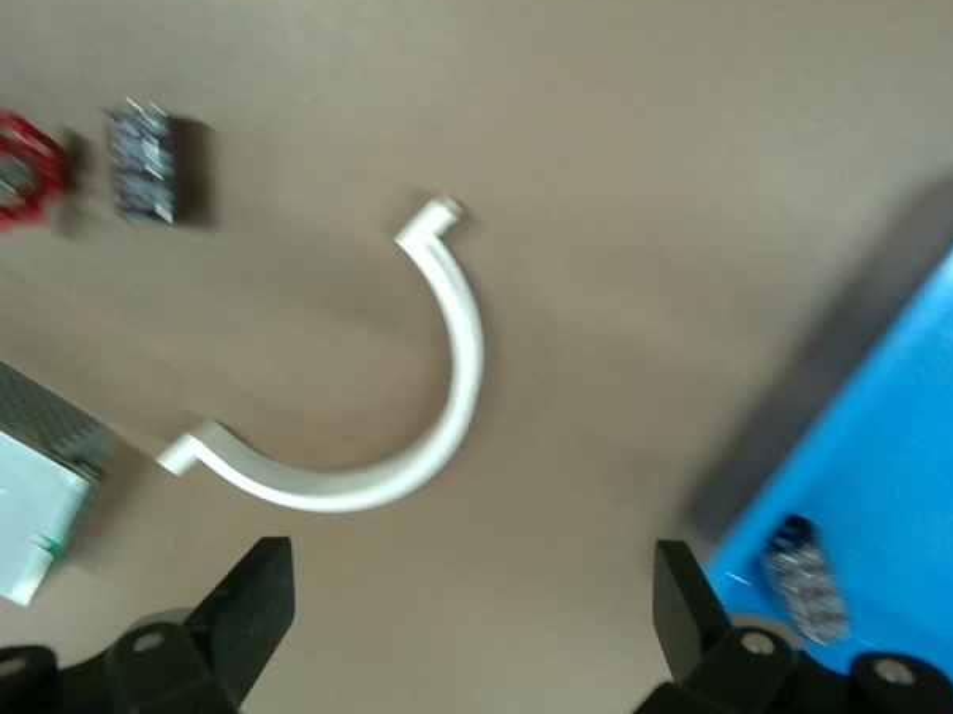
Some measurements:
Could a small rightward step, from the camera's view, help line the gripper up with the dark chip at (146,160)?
No.
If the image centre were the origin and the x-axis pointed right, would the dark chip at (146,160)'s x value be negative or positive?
Negative.
